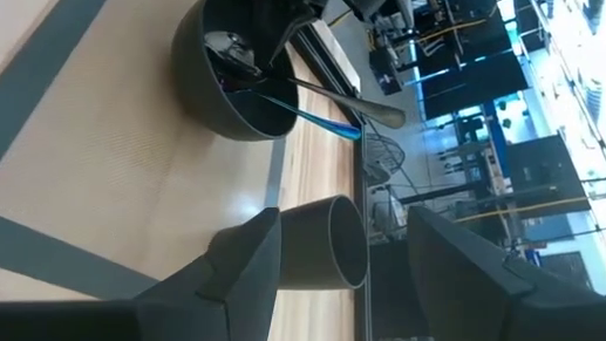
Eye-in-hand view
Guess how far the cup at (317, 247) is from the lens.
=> 0.9 feet
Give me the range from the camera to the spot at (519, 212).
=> 9.8 feet
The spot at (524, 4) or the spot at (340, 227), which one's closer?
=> the spot at (340, 227)
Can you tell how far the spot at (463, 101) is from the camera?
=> 13.8 feet
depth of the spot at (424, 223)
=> 0.3 feet
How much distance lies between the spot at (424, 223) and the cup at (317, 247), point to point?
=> 0.7 feet
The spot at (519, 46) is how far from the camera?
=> 14.0 feet
